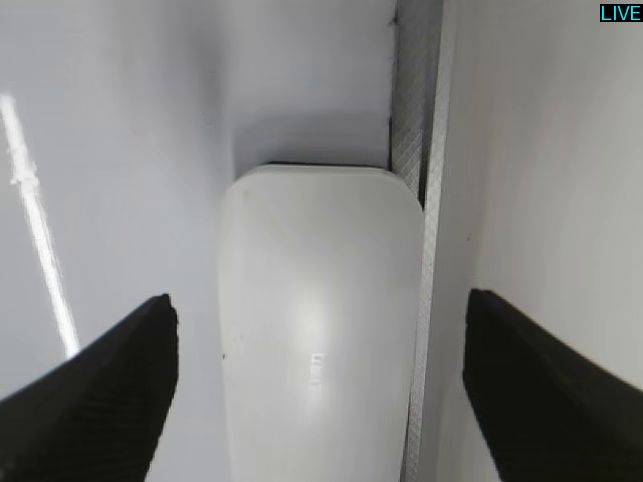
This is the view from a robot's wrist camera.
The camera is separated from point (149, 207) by 17.8 cm.
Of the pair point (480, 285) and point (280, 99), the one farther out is point (480, 285).
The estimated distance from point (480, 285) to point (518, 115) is 6.6 cm.
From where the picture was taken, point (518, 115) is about 16.7 cm away.
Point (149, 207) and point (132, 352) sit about 9.5 cm from each other.
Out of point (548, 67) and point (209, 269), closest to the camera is point (548, 67).
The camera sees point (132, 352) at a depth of 9.3 cm.
